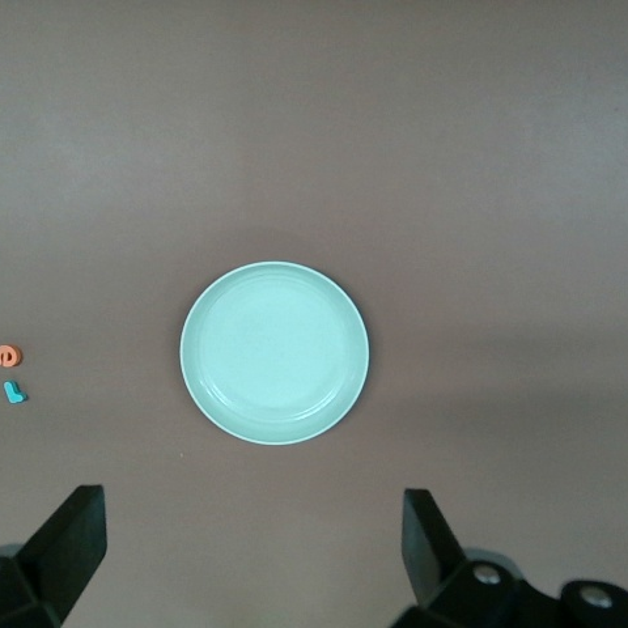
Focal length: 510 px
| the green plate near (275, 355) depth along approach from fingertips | 39cm. |
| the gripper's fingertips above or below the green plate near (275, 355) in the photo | Below. |
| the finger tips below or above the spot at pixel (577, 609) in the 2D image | Above. |
